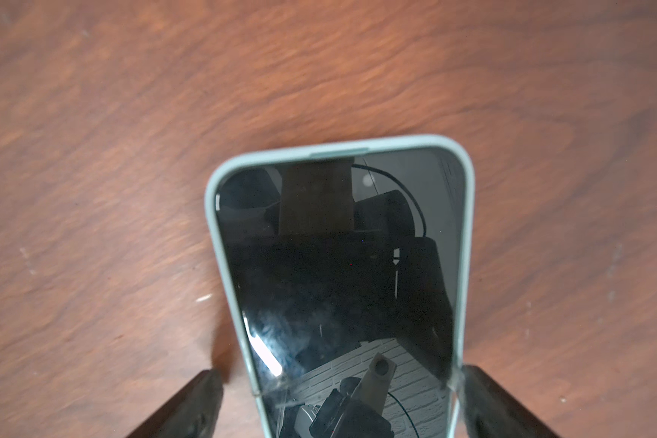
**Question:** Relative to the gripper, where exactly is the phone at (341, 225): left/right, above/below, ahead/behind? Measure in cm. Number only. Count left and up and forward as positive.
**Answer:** 0.0, 5.3, 1.0

